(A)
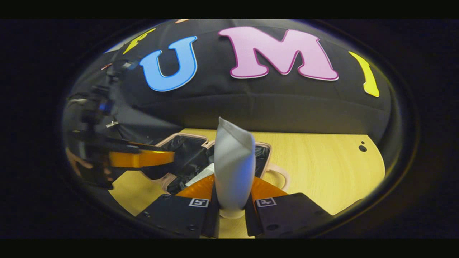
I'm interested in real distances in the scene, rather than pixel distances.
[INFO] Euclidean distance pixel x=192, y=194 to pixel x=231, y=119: 0.445 m.
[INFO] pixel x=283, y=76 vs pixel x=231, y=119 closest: Pixel x=283, y=76.
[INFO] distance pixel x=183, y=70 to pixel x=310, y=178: 0.639 m.
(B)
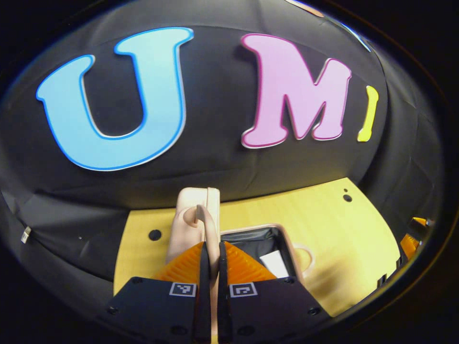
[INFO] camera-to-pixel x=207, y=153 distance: 0.340 m.
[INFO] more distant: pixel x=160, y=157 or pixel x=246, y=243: Pixel x=246, y=243.
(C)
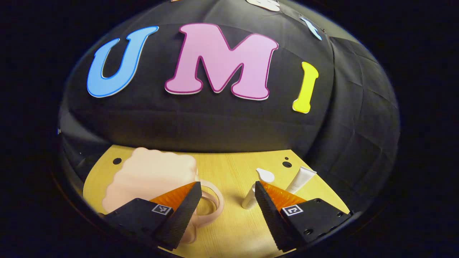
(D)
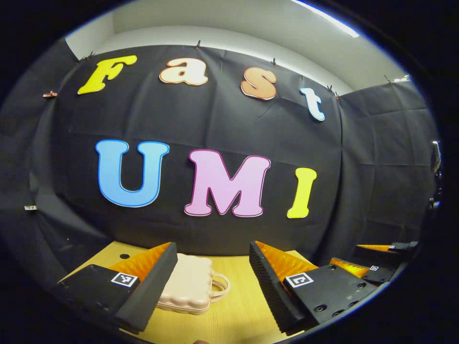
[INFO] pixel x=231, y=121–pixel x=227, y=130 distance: 0.051 m.
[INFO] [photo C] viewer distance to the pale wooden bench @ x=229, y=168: 0.463 m.
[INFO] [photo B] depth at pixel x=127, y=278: 0.299 m.
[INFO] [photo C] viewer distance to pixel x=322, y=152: 0.683 m.
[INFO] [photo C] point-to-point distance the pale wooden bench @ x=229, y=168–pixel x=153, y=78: 0.481 m.
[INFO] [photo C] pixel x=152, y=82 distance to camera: 0.281 m.
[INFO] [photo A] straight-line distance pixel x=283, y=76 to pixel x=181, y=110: 0.494 m.
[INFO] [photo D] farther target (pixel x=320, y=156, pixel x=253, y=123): Pixel x=320, y=156.
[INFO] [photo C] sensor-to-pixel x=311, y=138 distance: 0.702 m.
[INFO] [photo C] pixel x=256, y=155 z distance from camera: 0.586 m.
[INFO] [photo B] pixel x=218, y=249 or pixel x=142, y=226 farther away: Pixel x=142, y=226.
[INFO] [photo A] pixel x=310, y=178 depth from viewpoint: 0.231 m.
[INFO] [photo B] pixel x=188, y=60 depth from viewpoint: 0.178 m.
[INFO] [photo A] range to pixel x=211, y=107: 0.463 m.
